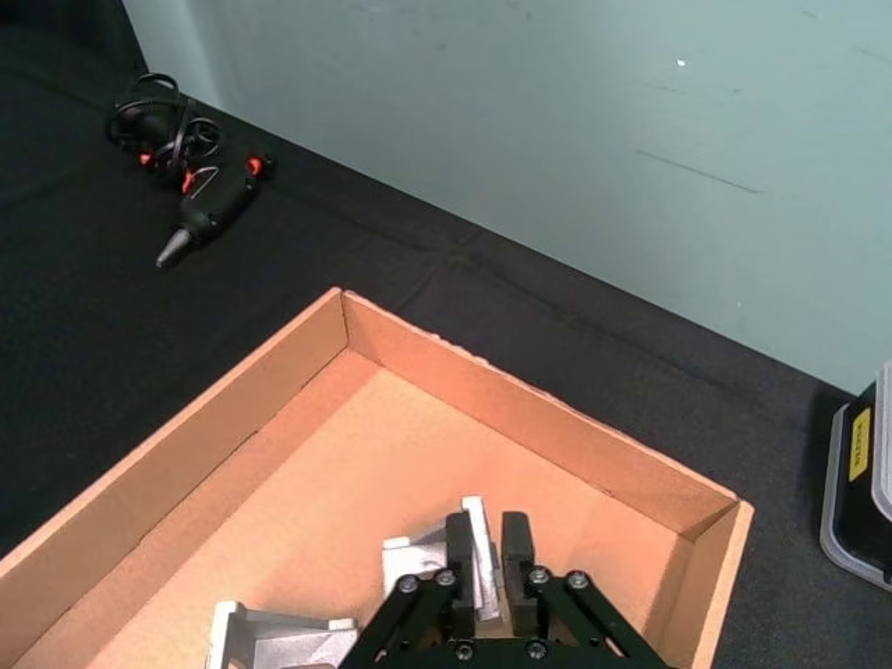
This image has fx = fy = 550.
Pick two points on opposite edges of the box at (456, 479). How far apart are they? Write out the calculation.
True size ≈ 22.3 cm
Edges: (98, 479), (707, 479)
Size in the image = 707 - 98 = 609 px
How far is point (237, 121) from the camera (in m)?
0.45
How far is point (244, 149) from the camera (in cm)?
37.3
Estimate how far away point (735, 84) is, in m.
0.47
